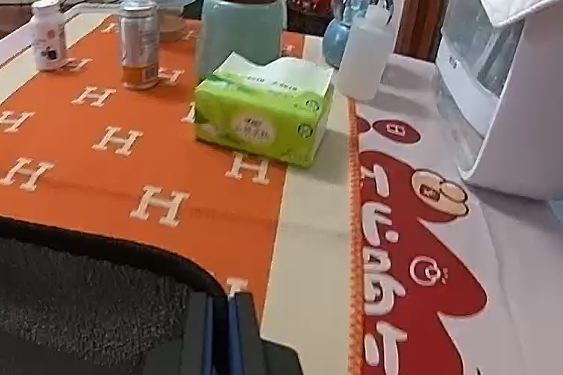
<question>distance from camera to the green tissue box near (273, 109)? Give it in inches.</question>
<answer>17.8 in</answer>
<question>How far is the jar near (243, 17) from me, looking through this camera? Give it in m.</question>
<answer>0.539 m</answer>
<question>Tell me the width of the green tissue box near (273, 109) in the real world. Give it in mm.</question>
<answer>136 mm</answer>
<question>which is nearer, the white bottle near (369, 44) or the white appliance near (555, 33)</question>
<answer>the white appliance</answer>
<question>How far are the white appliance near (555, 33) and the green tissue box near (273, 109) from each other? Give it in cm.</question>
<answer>29.1 cm</answer>
